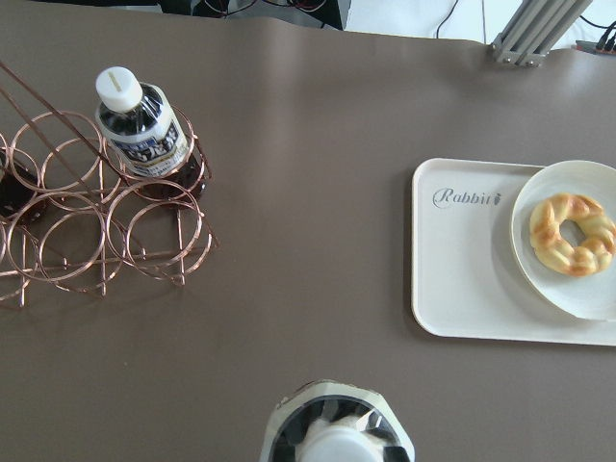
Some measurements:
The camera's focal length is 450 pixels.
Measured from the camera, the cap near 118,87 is 32.7 cm away.
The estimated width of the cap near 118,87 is 3.0 cm.
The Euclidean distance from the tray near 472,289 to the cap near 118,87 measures 42.5 cm.
